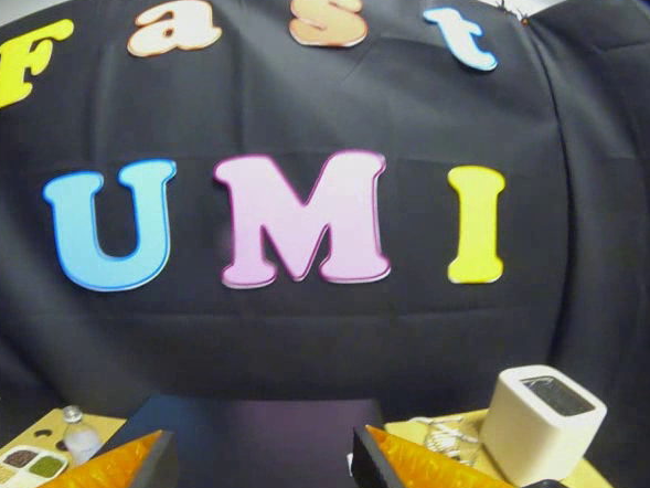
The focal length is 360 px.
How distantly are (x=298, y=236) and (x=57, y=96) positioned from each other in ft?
2.491

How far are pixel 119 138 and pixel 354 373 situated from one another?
845 millimetres

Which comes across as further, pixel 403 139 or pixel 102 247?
pixel 403 139

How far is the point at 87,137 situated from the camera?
2.286 feet

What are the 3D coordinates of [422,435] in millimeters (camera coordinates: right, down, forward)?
(200, 394, 569)

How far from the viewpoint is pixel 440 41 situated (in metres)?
0.883

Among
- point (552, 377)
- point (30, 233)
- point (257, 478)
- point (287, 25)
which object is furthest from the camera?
point (287, 25)

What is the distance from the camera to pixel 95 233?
707 millimetres

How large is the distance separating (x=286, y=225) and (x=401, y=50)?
660 mm

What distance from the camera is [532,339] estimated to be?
2.977 ft

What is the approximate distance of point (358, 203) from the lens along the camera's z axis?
81.1 cm

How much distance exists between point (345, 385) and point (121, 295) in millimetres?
580

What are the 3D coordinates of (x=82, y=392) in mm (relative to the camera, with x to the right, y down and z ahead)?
(-585, 408, 665)

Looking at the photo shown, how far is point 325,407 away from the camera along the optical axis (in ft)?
1.315

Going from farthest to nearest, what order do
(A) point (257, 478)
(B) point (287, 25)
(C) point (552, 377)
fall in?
(B) point (287, 25)
(C) point (552, 377)
(A) point (257, 478)

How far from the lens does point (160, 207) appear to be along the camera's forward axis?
74.2cm

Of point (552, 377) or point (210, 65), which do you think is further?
point (210, 65)

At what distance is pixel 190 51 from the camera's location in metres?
0.748

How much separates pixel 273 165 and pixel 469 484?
77.3cm

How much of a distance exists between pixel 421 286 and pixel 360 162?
35.4cm

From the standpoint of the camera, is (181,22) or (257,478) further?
(181,22)

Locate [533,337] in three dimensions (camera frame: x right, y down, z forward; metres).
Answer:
(0.631, 0.281, 0.908)

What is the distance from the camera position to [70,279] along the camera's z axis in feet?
2.262
